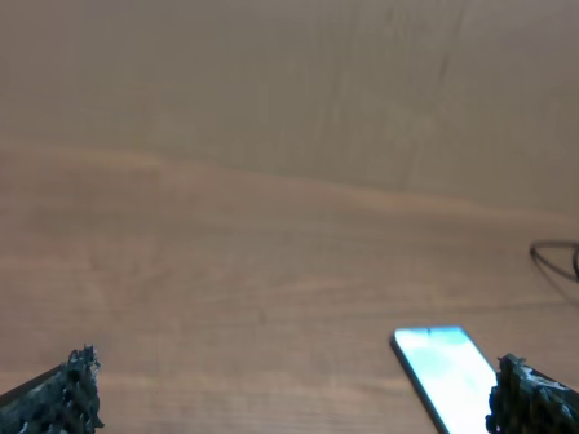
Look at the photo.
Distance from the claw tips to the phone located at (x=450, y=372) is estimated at 27.7 centimetres.
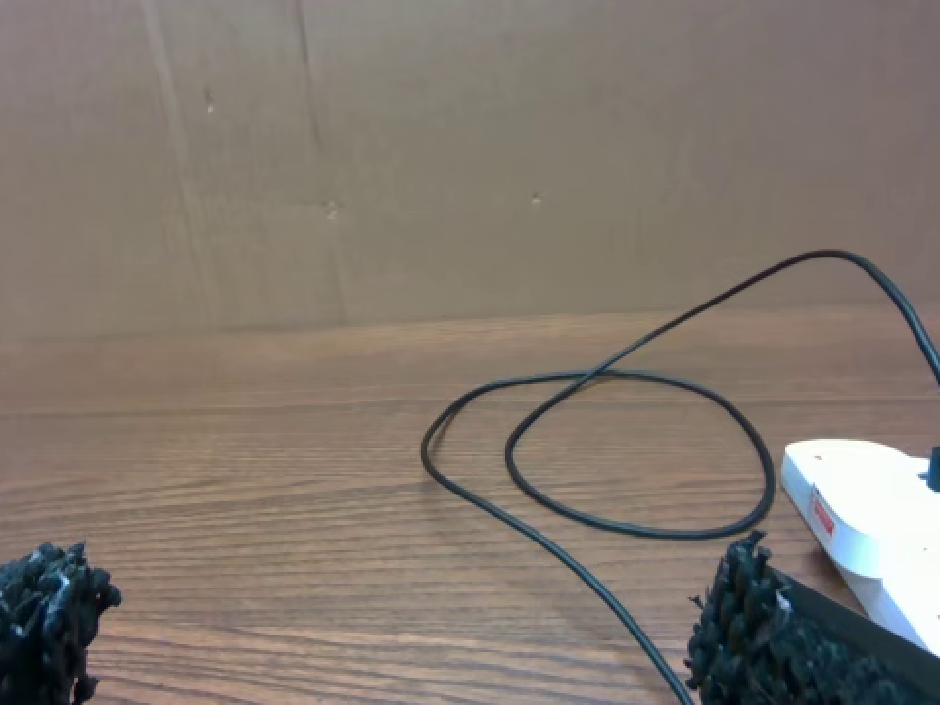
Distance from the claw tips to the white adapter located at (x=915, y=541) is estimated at 28.1 centimetres.
